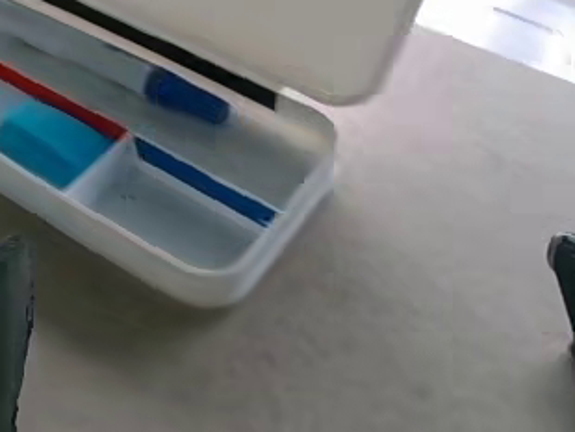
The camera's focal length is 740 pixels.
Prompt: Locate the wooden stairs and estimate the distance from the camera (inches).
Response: I can't spot any wooden stairs.

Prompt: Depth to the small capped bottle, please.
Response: I can't find the small capped bottle in this picture.

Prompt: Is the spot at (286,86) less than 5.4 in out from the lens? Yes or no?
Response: No

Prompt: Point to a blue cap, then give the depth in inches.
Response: (51,139), 9.0 in

